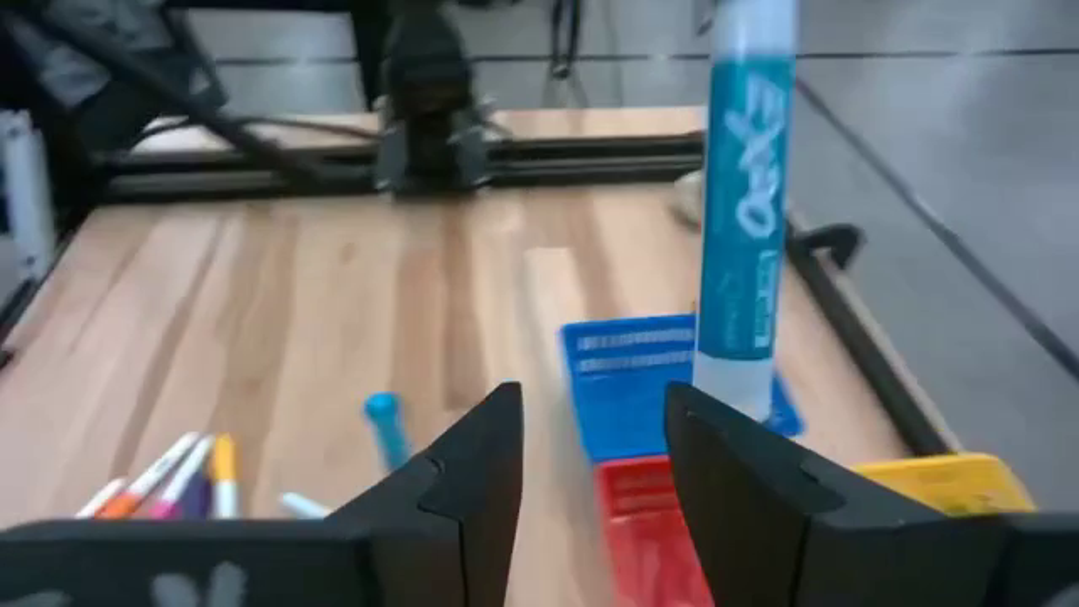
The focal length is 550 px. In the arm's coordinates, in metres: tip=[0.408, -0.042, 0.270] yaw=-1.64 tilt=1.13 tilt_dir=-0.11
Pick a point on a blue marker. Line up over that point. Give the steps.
Blue marker: at (747, 275)
Where the gripper would land: below the image
Error right in the image ≈ 0.033 m
Error up in the image ≈ 0.024 m
Image right, in the arm's axes = (cos(yaw), sin(yaw)) = (cos(-1.64), sin(-1.64)) = (-0.069, -0.998)
Image up, in the arm's axes = (-sin(yaw), cos(yaw)) = (0.998, -0.069)
Move = error right · image right + error up · image up = 0.033 · (-0.069, -0.998) + 0.024 · (0.998, -0.069) = (0.022, -0.035) m
New position = tip + move = (0.408, -0.042) + (0.022, -0.035) = (0.430, -0.077) m
Length of the move = √(0.022² + (-0.035)²) = 0.041 m
Lined up already (within 0.02 m)? 0.041 ≥ 0.02, so no
